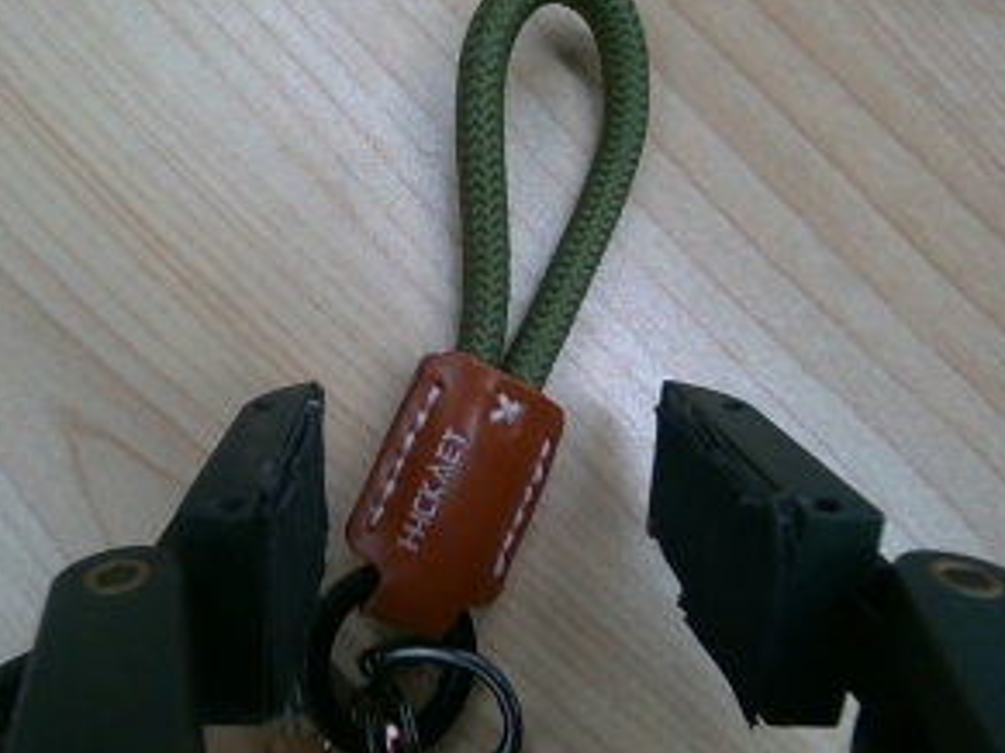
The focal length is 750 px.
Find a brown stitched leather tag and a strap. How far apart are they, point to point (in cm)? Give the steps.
Brown stitched leather tag: at (461, 471), depth ~ 10.7 cm
Strap: at (578, 246), depth ~ 11.6 cm
Gap in the image plane ~ 3.8 cm
Depth gap = 11.6 - 10.7 = 0.9 cm
Straight-line distance = sqrt(gap in the image plane**2 + depth gap**2) = sqrt(3.8**2 + 0.9**2) = 3.9 cm
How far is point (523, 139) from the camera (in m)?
0.125
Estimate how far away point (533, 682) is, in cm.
11.7
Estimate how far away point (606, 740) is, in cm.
11.7
